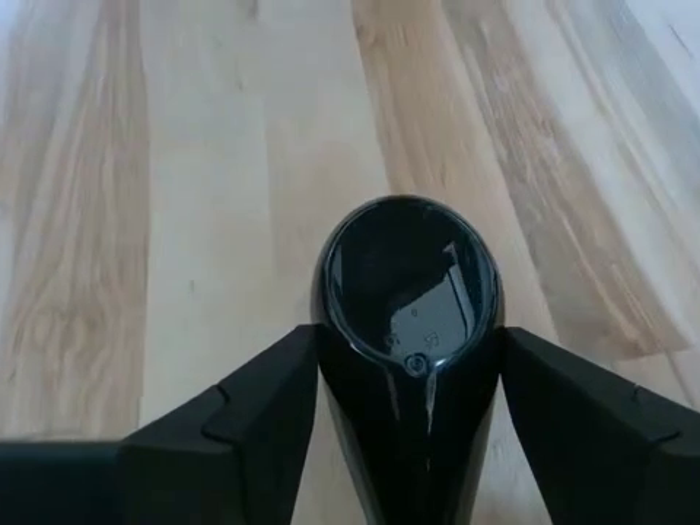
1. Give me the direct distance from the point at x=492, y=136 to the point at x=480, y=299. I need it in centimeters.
10.7 cm
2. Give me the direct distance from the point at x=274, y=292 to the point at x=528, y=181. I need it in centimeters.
10.2 cm
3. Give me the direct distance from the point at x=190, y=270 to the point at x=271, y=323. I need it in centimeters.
3.5 cm
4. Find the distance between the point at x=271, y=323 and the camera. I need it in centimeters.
15.4 cm
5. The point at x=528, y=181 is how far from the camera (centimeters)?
17.6 cm
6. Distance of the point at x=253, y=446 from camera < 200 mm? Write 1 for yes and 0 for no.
1
